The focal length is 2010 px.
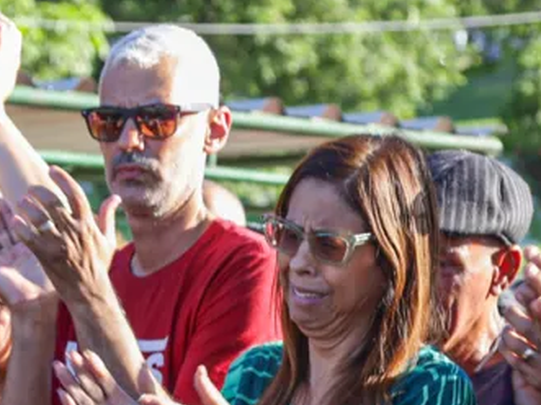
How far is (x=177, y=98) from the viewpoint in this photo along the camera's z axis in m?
4.28

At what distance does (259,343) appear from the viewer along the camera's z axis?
407 centimetres

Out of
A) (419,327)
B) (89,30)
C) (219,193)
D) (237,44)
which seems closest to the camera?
(419,327)

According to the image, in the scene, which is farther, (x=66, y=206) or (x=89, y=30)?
(x=89, y=30)

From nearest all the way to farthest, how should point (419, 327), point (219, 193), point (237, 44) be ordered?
point (419, 327)
point (219, 193)
point (237, 44)

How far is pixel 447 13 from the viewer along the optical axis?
27.9 meters

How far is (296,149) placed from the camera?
1022cm

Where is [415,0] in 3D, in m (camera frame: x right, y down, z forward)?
(1.94, -2.69, 27.09)

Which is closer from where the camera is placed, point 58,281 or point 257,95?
point 58,281

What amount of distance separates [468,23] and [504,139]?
268cm

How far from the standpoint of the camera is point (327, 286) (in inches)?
143

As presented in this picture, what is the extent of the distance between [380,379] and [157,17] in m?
22.2

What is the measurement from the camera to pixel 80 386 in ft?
11.4

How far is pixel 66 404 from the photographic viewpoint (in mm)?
3474

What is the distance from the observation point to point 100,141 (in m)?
4.31

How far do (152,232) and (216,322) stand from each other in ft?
0.91

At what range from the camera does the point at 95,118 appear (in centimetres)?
427

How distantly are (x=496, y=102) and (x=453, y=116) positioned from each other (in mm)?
772

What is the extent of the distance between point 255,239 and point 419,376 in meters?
0.70

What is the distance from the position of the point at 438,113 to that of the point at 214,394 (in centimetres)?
3009

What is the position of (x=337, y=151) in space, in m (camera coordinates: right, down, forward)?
(0.12, -0.09, 3.73)

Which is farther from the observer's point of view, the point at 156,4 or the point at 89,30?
the point at 156,4

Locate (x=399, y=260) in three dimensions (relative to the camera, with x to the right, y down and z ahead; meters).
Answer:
(0.23, 0.11, 3.66)
